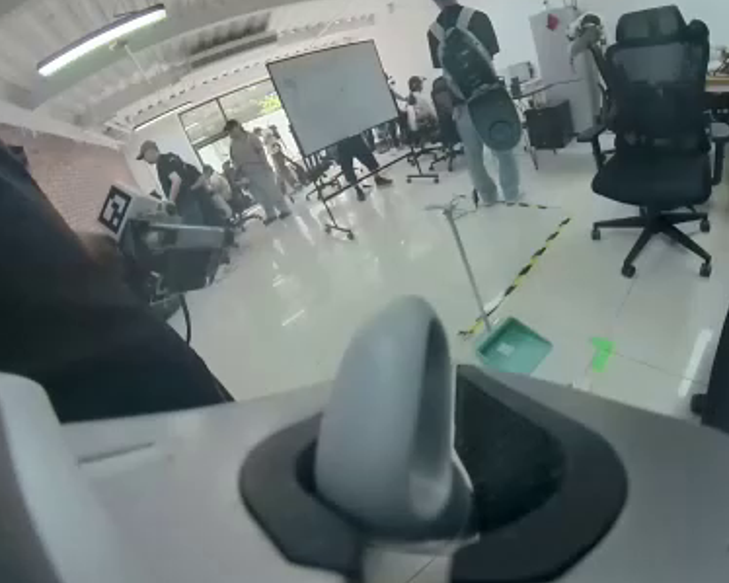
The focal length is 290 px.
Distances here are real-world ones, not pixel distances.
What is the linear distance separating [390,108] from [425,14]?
2666mm

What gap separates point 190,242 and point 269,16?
5264 millimetres

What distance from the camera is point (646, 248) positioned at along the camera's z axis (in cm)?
106.0

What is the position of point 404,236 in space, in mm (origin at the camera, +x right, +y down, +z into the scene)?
(319, -443, 2373)

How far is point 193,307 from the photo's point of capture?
10.254 feet

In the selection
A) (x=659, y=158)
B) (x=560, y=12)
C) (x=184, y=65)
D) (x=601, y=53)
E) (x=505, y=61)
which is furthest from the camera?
(x=184, y=65)

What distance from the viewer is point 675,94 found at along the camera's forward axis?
0.646 m

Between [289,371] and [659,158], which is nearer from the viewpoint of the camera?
[659,158]

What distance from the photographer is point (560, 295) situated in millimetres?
1189

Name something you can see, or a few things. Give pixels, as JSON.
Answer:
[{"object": "broom handle", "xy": [466, 264]}]

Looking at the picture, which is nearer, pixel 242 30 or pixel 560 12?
pixel 560 12

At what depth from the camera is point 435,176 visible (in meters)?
3.189

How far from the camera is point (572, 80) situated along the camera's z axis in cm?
217.7

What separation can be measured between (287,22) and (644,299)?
19.598ft

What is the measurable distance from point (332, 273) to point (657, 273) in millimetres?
2154

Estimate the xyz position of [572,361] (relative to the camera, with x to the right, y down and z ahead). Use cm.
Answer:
(76.0, 30.4, 94.7)

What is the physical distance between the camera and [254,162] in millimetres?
4118

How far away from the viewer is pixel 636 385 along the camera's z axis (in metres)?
0.741
